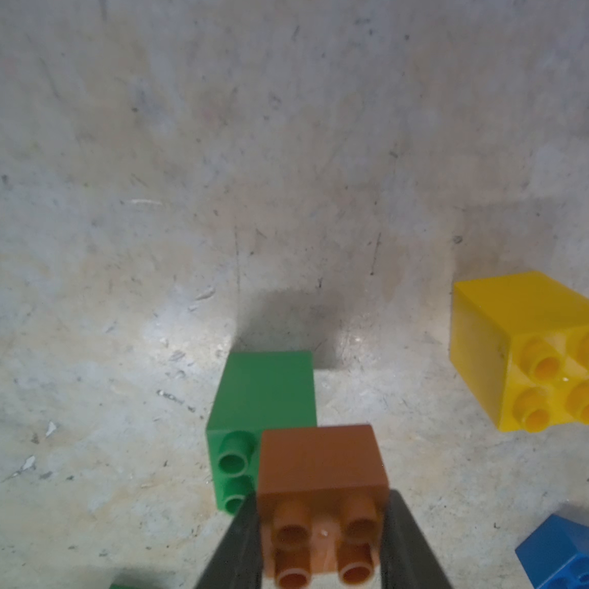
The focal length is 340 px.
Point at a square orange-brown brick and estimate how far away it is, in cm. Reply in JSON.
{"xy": [323, 483], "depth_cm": 8.1}
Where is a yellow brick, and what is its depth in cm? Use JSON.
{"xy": [534, 339], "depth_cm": 9.4}
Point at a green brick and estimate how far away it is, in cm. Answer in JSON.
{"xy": [265, 394], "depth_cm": 10.9}
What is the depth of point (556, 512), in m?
0.183
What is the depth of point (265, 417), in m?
0.100
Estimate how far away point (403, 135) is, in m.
0.105
